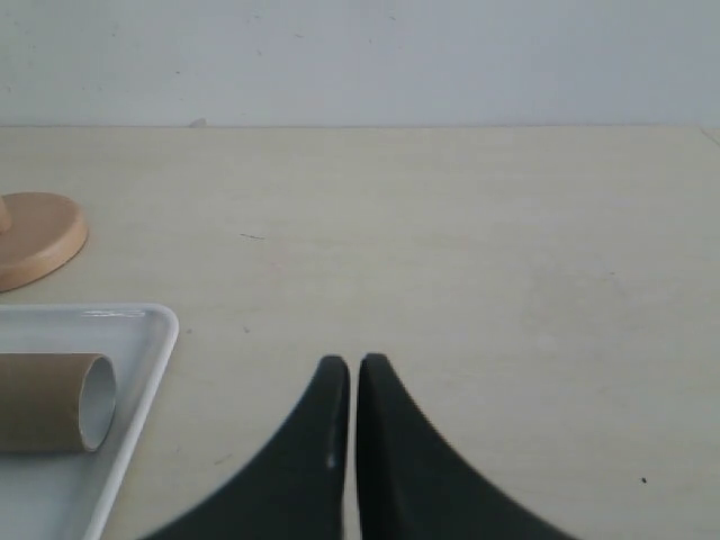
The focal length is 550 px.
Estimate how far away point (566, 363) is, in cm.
35.8
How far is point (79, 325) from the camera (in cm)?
39.5
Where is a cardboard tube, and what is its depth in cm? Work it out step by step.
Position in the image: (56, 396)
Edge pixels: (57, 354), (57, 451)
Size in the image = 451 - 354 = 97 px
Physical size ≈ 5.0 cm
Depth = focal length · physical size / size in the image = 550 · 5.0 / 97 = 28.4 cm
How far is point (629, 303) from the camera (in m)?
0.405
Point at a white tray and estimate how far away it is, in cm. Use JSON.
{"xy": [53, 497], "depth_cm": 28.8}
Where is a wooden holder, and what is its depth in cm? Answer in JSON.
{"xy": [43, 227], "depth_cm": 46.2}
